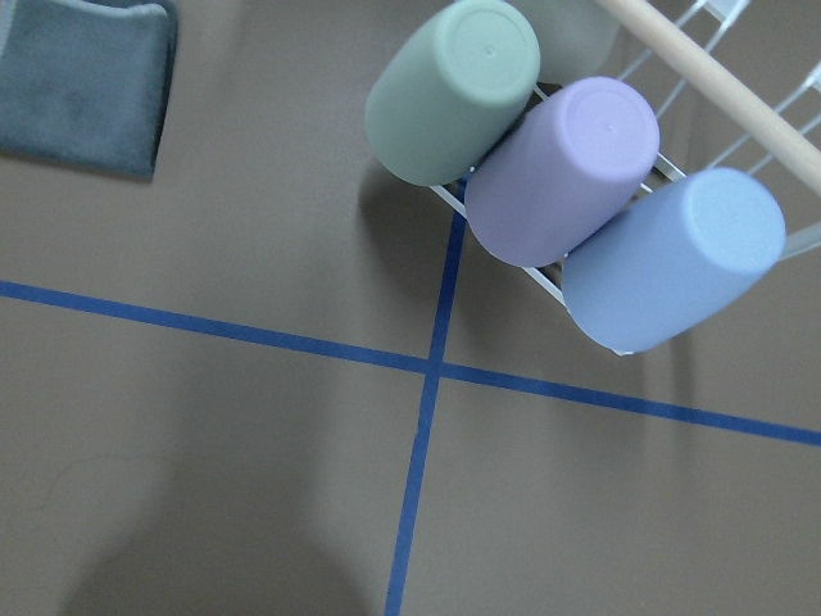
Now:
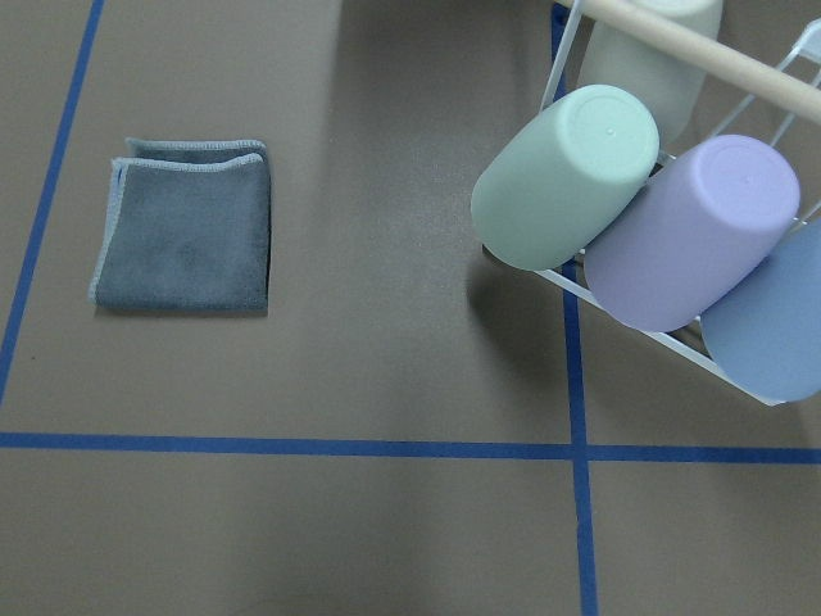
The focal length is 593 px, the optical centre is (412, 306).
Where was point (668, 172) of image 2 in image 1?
[543, 106]
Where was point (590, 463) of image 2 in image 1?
[441, 380]
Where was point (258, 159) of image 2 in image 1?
[161, 12]
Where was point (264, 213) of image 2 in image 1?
[161, 73]
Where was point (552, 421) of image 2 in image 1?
[414, 335]
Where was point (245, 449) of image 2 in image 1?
[108, 312]
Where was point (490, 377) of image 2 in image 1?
[364, 283]
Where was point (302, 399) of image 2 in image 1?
[173, 273]
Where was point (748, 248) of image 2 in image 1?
[599, 197]
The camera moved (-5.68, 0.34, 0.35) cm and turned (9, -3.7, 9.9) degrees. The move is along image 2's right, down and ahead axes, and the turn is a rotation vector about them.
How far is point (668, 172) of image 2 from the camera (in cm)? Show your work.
In image 1: (543, 106)
Lens distortion: small
Corrected for the turn = (543, 106) rotated by (-9, 3.7, -9.9) degrees = (550, 181)
Shift in x = 550 - 668 = -118 px
Pixels from centre = 550 - 412 = 138 px
Depth = (focal length * move right - pixels from centre * move ahead) / shift = (593 * (-5.68) - 138 * 0.35) / (-118) = (-3368.24 - 48.3) / (-118) = -3416.54 / (-118) = 29.0 cm
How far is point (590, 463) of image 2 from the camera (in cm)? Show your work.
In image 1: (441, 380)
Lens distortion: small
Corrected for the turn = (441, 380) rotated by (-9, 3.7, -9.9) degrees = (502, 468)
Shift in x = 502 - 590 = -88 px
Pixels from centre = 502 - 412 = 90 px
Depth = (focal length * move right - pixels from centre * move ahead) / shift = (593 * (-5.68) - 90 * 0.35) / (-88) = (-3368.24 - 31.5) / (-88) = -3399.74 / (-88) = 38.6 cm
